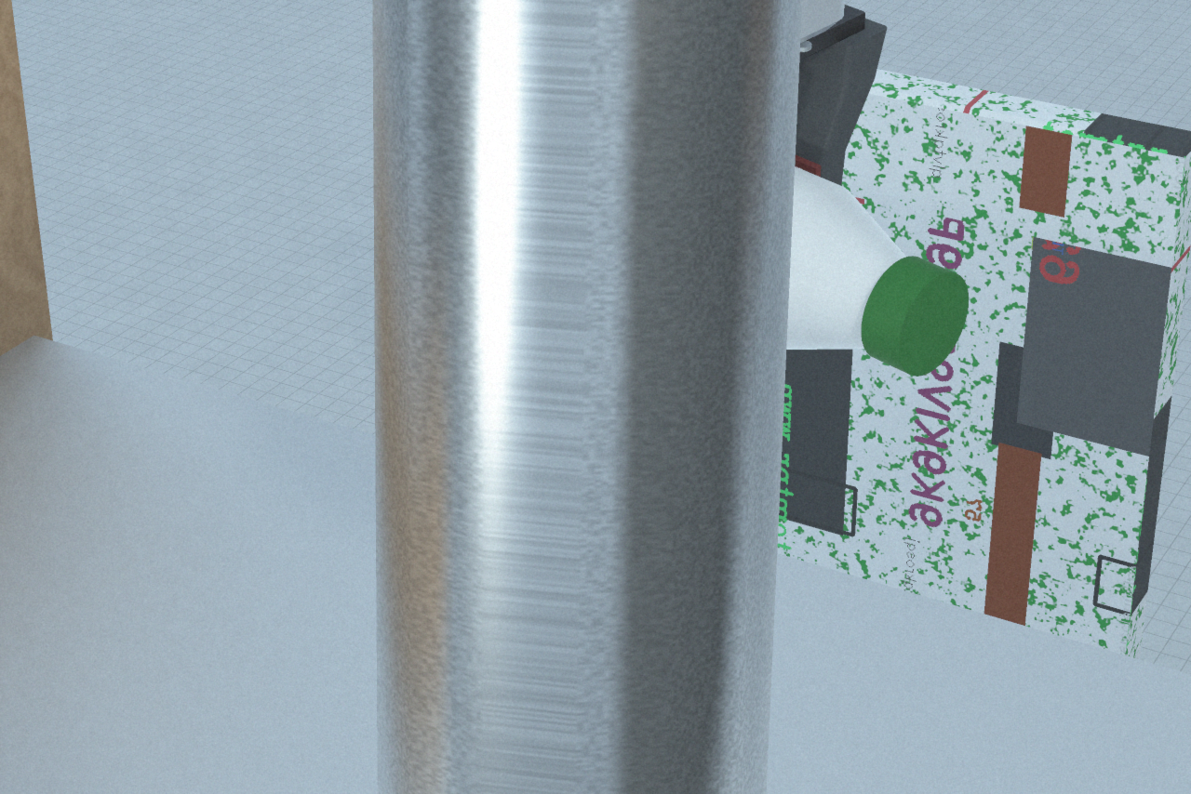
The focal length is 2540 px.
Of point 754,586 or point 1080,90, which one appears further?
point 1080,90

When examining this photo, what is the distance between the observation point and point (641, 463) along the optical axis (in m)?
0.34

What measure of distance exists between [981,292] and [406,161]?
5.405 feet

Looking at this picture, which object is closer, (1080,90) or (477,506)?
(477,506)

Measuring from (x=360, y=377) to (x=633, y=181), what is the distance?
2700 millimetres

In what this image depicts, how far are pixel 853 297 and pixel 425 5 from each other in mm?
369

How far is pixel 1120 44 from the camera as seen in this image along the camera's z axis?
394.2 cm

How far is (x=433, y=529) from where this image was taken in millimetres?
348

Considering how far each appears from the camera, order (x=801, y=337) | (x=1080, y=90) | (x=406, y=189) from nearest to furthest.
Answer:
(x=406, y=189) < (x=801, y=337) < (x=1080, y=90)

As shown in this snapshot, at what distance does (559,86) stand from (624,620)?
0.07 metres

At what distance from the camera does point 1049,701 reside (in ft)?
3.01

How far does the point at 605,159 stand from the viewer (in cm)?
32.4

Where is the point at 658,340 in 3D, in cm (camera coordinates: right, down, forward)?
(0.8, -0.7, 33.3)

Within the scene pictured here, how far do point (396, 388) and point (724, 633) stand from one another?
5.7cm

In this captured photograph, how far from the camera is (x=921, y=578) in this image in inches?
82.60

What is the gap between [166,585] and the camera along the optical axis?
985mm

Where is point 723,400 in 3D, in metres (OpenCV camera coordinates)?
(0.017, 0.000, 0.342)

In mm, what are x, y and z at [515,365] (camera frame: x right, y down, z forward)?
(-11, -4, 334)

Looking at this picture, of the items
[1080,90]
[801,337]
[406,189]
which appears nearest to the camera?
[406,189]

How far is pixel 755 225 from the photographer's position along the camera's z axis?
1.108ft

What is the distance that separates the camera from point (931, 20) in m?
4.03

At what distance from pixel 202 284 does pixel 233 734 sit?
236.9 cm
